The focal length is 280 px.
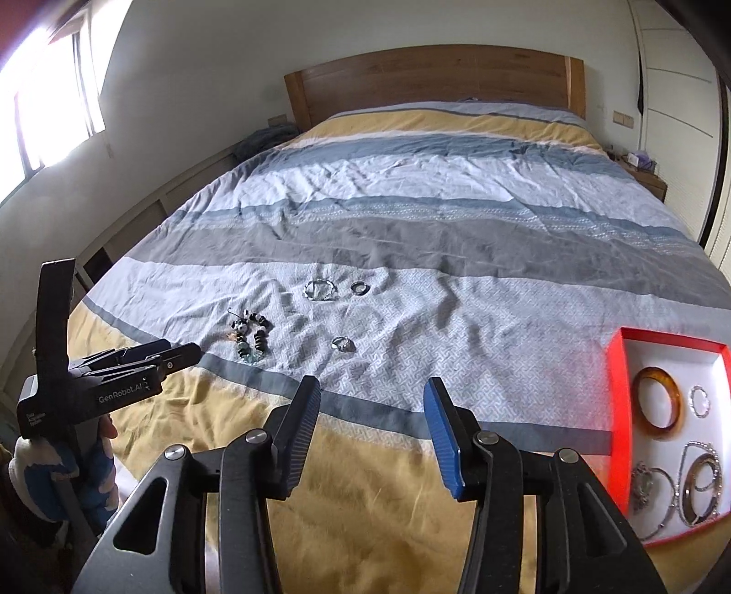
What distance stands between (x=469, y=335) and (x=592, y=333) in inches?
5.61

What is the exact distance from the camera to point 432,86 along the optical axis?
3.922 ft

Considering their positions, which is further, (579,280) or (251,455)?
(579,280)

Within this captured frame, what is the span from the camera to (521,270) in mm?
318

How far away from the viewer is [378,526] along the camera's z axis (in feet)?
0.532

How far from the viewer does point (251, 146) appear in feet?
5.010

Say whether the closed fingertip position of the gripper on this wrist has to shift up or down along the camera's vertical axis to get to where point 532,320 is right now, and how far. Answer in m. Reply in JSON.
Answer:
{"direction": "up", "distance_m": 0.026}

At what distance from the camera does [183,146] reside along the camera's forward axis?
4.002 ft

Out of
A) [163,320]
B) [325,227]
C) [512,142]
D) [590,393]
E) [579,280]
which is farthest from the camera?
[512,142]

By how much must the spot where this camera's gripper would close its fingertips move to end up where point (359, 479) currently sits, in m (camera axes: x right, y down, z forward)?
(-0.011, 0.093, 0.061)

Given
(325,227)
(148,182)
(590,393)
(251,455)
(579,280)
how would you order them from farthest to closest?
(148,182) → (325,227) → (579,280) → (590,393) → (251,455)

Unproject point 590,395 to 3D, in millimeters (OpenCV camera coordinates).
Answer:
(200, 76, 192)

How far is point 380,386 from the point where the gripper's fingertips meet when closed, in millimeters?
126

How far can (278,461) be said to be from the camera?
7.0cm

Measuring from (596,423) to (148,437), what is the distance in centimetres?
46.3

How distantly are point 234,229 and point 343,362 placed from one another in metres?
0.484

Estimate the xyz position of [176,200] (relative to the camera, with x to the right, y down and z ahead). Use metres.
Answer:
(-1.180, -0.666, 1.302)

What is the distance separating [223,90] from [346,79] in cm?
88.7

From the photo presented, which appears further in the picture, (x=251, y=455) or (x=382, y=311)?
(x=382, y=311)

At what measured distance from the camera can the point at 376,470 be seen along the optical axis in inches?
7.67

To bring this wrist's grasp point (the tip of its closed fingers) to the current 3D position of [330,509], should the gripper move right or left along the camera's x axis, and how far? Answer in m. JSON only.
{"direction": "left", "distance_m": 0.033}

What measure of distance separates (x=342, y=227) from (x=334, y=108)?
4.968 ft

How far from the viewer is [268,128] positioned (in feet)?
5.301

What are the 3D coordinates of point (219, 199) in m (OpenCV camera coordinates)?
(-0.525, -0.385, 0.812)

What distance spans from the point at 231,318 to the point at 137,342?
0.208 metres

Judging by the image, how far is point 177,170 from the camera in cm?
124.6

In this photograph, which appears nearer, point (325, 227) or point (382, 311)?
point (382, 311)
